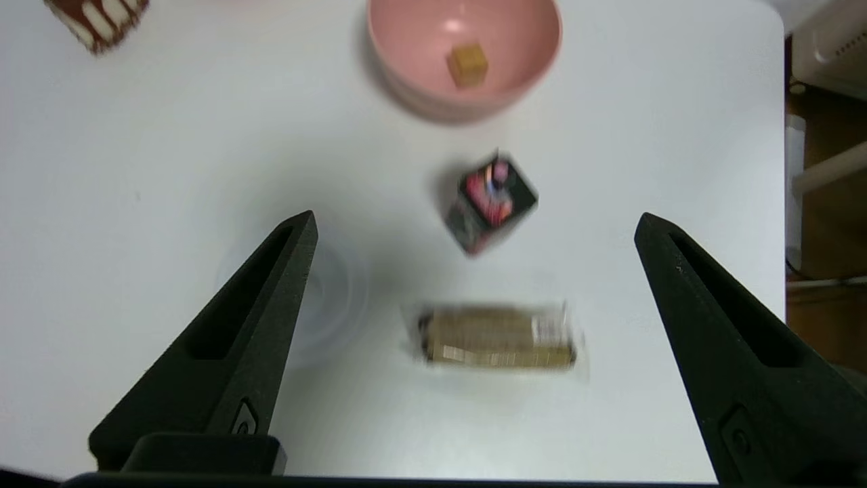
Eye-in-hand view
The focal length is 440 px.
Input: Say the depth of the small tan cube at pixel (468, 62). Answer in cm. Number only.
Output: 38.3
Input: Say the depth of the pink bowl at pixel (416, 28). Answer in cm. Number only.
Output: 38.9
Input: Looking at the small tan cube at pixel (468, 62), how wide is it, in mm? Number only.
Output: 34
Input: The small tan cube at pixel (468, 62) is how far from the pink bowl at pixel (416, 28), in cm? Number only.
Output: 5.6
